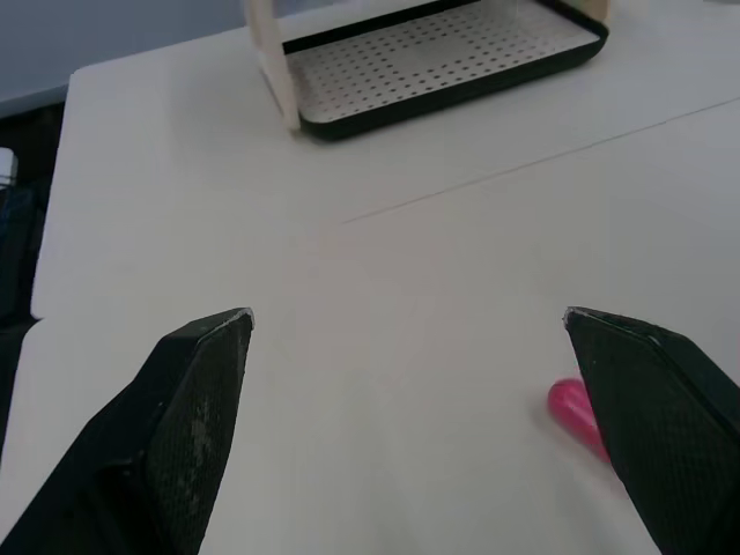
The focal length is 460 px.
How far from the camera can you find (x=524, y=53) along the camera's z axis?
1.393 ft

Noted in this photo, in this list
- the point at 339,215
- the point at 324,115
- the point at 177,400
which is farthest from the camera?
the point at 324,115

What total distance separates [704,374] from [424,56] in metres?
0.442

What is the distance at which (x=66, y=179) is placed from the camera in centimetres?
40.3

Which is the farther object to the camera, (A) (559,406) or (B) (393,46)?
(B) (393,46)

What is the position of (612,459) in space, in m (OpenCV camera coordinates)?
(0.045, 0.034, 0.084)

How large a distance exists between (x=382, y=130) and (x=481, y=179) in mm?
103

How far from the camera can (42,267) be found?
33.2 centimetres

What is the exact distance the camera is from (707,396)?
6.3 cm

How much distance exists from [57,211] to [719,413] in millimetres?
447

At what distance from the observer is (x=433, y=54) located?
0.442 metres

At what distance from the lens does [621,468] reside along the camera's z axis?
8.1 cm

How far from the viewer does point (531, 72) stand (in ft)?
1.348

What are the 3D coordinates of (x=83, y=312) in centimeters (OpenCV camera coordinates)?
(-19.0, 2.3, 29.7)

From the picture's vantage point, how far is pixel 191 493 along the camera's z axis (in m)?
0.066

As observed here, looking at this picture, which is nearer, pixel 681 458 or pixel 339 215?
pixel 681 458

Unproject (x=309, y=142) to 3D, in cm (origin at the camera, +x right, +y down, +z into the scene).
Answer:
(-5.4, -11.6, 38.9)

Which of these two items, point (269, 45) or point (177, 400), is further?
point (269, 45)

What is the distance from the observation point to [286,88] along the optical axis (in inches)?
14.47

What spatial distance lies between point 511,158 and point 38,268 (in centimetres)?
36.7

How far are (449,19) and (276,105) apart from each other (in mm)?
219

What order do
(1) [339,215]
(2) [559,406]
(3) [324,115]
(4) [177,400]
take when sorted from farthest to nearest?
(3) [324,115] > (1) [339,215] > (2) [559,406] > (4) [177,400]
